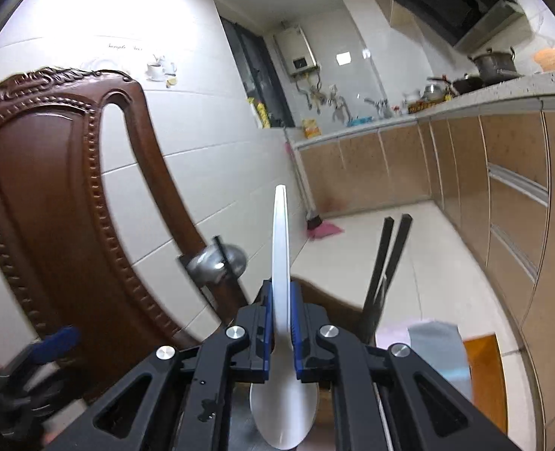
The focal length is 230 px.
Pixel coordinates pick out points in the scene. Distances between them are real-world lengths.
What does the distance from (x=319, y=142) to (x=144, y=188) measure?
167.8 cm

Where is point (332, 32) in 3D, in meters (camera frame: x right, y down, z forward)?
(0.592, -2.147, 1.848)

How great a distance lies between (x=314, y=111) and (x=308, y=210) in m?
1.204

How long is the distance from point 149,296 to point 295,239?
1.496m

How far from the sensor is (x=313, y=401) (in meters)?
0.093

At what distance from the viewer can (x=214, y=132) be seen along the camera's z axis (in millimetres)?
1084

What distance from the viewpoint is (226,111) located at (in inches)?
47.21

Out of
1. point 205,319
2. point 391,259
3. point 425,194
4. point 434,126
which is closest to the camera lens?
point 391,259

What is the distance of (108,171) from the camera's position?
572mm

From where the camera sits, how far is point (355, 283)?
3.812 ft

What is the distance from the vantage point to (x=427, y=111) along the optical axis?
1.190 metres

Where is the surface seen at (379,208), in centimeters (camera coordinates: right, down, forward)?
(95.1, -16.3, 201.6)

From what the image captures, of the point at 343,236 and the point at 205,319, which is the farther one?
the point at 343,236

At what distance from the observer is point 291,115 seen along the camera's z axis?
2490 millimetres

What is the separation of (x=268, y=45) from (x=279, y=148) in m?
1.632

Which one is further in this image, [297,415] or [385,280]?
[385,280]

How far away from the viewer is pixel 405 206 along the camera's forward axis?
73.78 inches

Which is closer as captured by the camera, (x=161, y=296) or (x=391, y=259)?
(x=391, y=259)

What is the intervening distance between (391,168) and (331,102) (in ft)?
3.369

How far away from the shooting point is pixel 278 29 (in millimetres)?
2029

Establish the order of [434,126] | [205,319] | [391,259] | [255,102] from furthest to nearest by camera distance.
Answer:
1. [255,102]
2. [434,126]
3. [205,319]
4. [391,259]

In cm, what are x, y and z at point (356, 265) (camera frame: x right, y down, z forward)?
(47.6, 24.3, 132.5)

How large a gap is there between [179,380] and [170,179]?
320 mm
